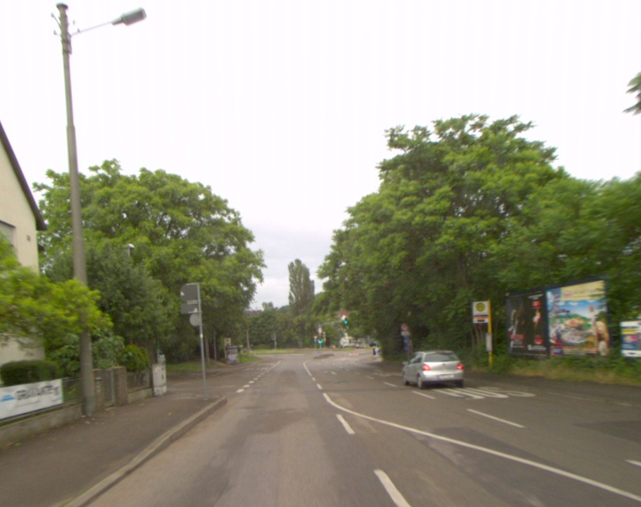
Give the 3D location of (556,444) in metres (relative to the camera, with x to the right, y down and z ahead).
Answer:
(4.12, 3.31, 8.53)

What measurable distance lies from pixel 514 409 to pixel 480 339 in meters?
13.1

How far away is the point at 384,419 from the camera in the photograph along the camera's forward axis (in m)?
12.0

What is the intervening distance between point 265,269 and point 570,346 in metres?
21.7

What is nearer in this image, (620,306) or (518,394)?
(620,306)

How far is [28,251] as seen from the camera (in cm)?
1719

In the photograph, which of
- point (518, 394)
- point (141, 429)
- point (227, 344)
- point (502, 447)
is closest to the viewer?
point (502, 447)

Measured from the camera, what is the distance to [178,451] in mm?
8284

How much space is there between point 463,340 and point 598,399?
48.1 ft

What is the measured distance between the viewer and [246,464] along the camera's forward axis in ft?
23.6

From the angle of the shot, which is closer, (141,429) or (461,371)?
(141,429)

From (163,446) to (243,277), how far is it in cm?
2538

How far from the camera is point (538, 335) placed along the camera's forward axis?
816 inches

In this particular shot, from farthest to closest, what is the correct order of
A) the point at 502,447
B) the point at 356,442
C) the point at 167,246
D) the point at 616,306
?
1. the point at 167,246
2. the point at 616,306
3. the point at 356,442
4. the point at 502,447

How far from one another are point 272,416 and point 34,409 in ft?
18.4

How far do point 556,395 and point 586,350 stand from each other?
9.65 ft

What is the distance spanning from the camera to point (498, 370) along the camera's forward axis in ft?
73.2

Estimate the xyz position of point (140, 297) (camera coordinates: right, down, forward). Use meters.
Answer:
(-6.62, 1.64, 18.26)

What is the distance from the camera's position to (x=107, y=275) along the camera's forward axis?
58.0 feet

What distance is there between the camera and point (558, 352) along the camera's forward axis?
1887cm

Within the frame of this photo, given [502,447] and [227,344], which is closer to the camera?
[502,447]

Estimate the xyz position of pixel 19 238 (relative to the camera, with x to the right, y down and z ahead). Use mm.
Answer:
(-10055, -475, 16753)

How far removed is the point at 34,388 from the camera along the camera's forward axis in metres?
10.6
